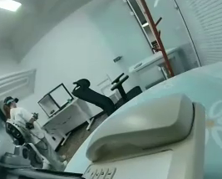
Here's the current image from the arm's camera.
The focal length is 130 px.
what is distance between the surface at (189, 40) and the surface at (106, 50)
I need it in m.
My estimate is 2.16 metres.
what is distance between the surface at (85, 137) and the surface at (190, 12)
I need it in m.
My estimate is 2.79 metres.
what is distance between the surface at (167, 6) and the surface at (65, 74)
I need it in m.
My estimate is 2.74 metres.
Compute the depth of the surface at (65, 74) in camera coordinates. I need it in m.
Its depth is about 3.23 metres.
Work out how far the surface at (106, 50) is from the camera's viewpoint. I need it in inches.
It's roughly 115 inches from the lens.
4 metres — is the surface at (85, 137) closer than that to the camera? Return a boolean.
true
